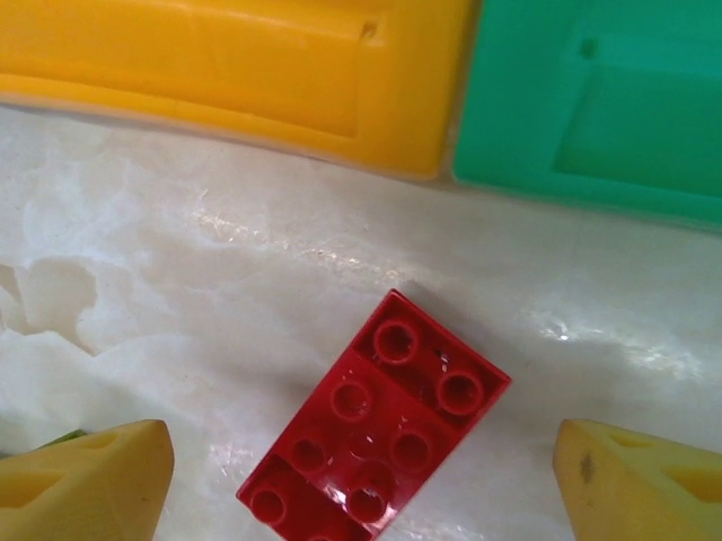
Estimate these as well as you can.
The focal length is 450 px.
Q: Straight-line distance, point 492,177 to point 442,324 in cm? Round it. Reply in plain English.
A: ~5 cm
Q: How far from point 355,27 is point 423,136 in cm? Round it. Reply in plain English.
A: They're about 2 cm apart.
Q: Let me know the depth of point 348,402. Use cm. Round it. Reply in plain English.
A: Depth: 10 cm.
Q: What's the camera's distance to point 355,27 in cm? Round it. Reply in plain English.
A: About 7 cm.
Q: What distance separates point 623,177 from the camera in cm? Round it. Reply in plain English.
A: Somewhere near 7 cm.
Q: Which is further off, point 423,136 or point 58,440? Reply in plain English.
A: Point 58,440 is the farther one.
